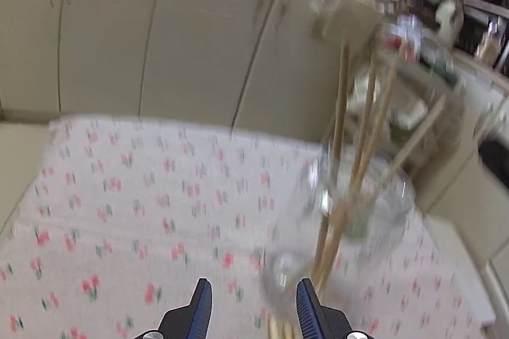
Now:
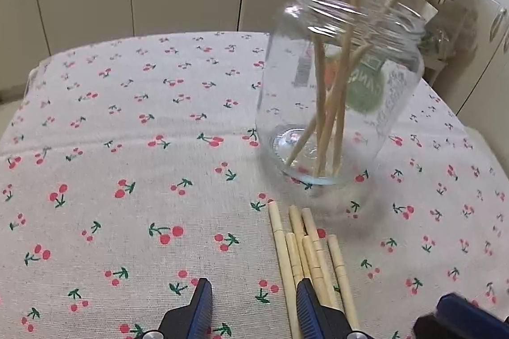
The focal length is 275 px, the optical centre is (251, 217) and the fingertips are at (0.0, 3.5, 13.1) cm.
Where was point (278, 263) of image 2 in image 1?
out of view
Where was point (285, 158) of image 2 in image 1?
[283, 286]
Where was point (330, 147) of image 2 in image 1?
[319, 280]
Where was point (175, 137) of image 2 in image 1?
[193, 251]
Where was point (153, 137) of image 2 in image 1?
[174, 247]
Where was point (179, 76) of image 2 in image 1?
[196, 183]
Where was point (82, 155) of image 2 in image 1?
[111, 252]
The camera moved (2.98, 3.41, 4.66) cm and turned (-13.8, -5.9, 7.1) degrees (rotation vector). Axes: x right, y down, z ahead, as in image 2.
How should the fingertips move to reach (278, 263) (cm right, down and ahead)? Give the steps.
Match in image 1: out of view, so can't triangulate
Depth by eye: about 14.2 cm
Right of the camera = (x - centre x) * depth / focal length = (278 - 251) * 14.2 / 275 = 1.4 cm
Down from the camera = (y - centre y) * depth / focal length = (263 - 217) * 14.2 / 275 = 2.4 cm
Offset = (right, down, depth) - fingertips = (1.4, 2.4, 14.2) - (0.0, 3.5, 13.1) = (1.4, -1.1, 1.1) cm
If I closed now, would that point be between the fingertips? maybe
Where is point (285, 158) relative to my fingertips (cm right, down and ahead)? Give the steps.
Match in image 1: (283, 286)
Lens distortion: small
With the camera's turn undone = (283, 286) rotated by (13.8, 5.9, -7.1) degrees = (315, 213)
Disparity in y = 213 - 158 = 55 px
Pixels from centre = 213 - 217 = -4 px
Depth = (focal length * move down - pixels from centre * move ahead) / disparity = (275 * 3.41 - (-4) * 4.66) / 55 = (937.75 - (-18.64)) / 55 = 956.39 / 55 = 17.4 cm
Right of the camera = (x - centre x) * depth / focal length = (285 - 251) * 17.4 / 275 = 2.2 cm
Down from the camera = (y - centre y) * depth / focal length = (158 - 217) * 17.4 / 275 = -3.7 cm
Offset = (right, down, depth) - fingertips = (2.2, -3.7, 17.4) - (0.0, 3.5, 13.1) = (2.2, -7.2, 4.3) cm
If I closed now, would that point be between the fingertips? no
